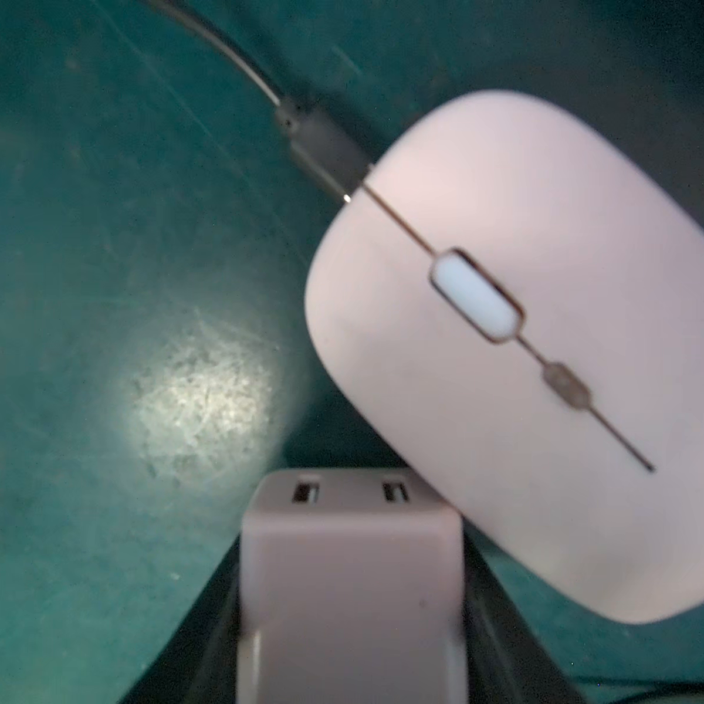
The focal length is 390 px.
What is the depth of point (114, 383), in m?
0.094
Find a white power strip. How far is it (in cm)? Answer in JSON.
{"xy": [353, 558], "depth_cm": 7.1}
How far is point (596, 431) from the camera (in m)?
0.068
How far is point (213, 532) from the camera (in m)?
0.105
